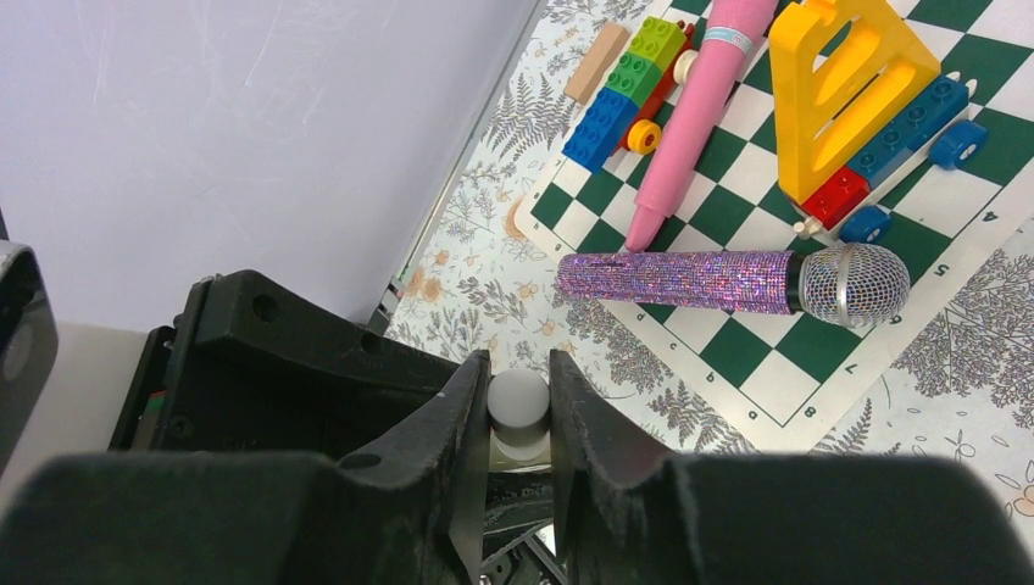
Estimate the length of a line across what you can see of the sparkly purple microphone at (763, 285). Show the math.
True size ~ 24.0 cm
Endpoints: (556, 285), (910, 285)
Size in pixels = 910 - 556 = 354 px
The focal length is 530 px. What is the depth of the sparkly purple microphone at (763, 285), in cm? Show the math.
Depth = focal length * true size / size in pixels = 530 * 24.0 / 354 = 35.9 cm
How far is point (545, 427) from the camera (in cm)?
13.1
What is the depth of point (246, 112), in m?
0.53
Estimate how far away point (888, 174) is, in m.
0.30
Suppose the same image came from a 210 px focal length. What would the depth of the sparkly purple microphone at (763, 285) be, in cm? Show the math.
Depth = focal length * true size / size in pixels = 210 * 24.0 / 354 = 14.2 cm
